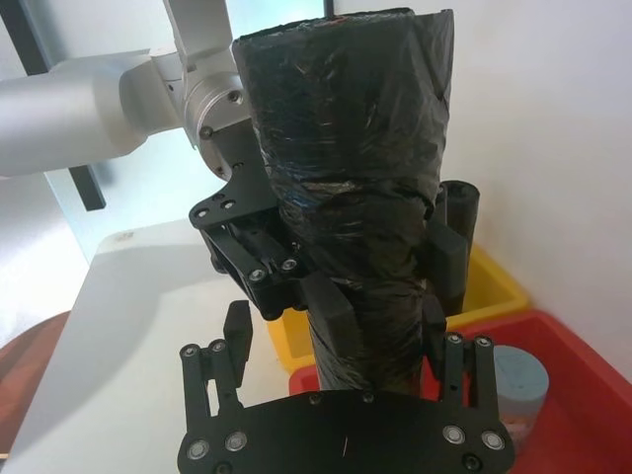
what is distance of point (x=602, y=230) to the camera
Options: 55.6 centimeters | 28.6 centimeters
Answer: 28.6 centimeters
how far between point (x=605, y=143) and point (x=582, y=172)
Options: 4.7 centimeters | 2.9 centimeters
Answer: 2.9 centimeters
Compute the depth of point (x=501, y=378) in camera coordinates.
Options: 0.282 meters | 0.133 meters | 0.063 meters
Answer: 0.282 meters
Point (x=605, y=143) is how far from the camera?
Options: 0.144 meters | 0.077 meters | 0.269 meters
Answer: 0.269 meters
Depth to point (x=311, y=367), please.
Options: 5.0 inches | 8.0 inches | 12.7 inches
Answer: 12.7 inches
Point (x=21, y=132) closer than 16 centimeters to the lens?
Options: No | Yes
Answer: No
